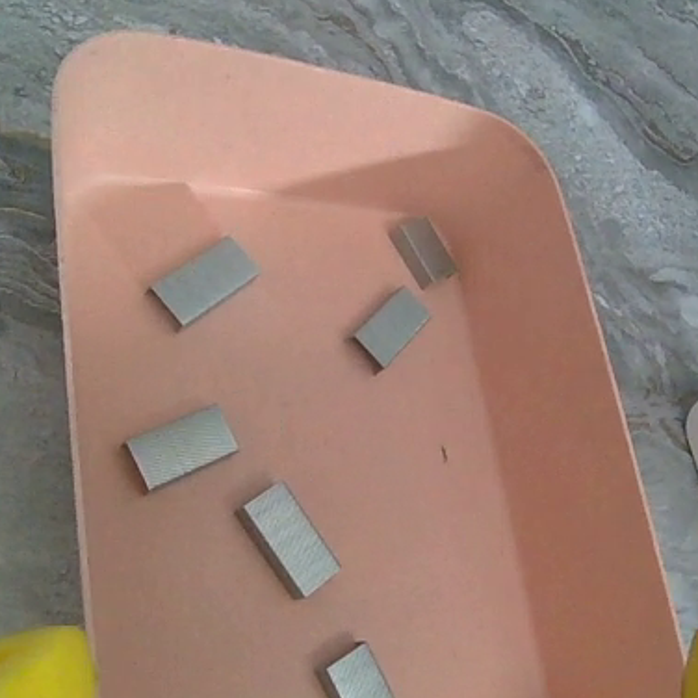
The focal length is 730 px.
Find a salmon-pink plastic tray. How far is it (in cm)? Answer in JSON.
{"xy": [466, 476], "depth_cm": 20.8}
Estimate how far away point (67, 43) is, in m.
0.190
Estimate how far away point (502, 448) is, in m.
0.214
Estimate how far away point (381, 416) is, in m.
0.199
